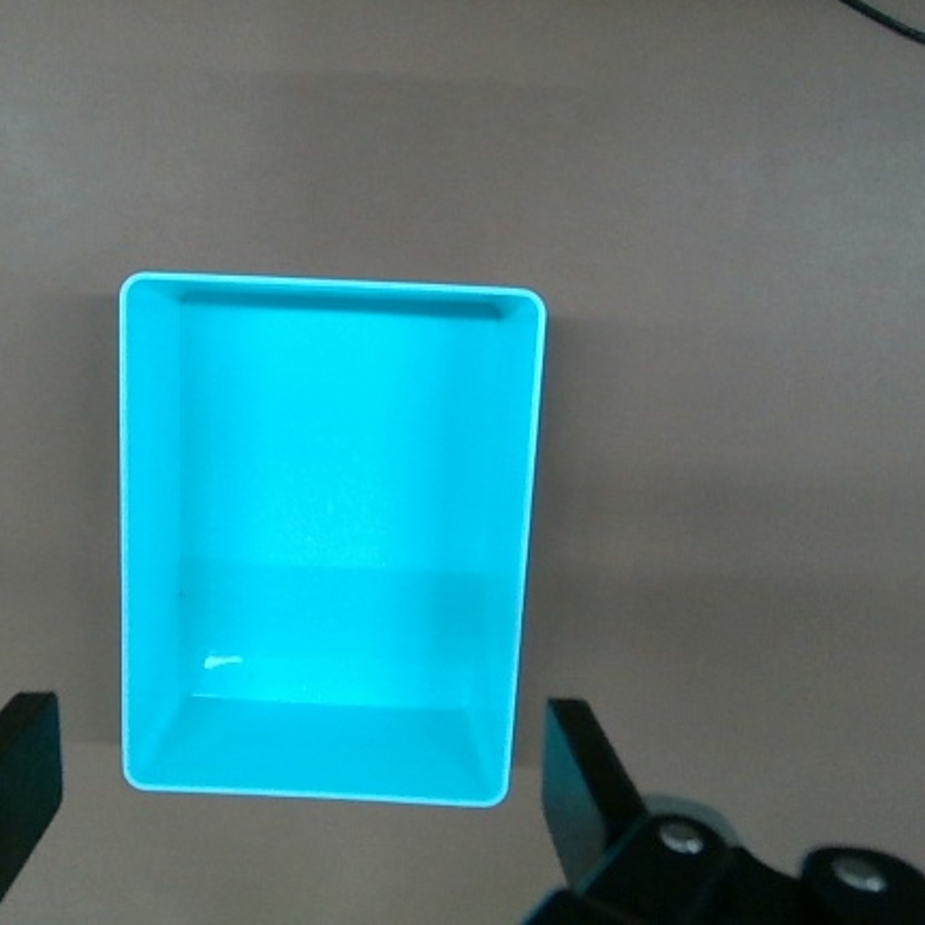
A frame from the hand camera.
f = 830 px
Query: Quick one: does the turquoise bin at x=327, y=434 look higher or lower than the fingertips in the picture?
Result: higher
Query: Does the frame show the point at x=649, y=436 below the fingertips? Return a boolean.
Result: false
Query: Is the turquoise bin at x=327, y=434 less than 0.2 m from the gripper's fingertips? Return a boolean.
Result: false
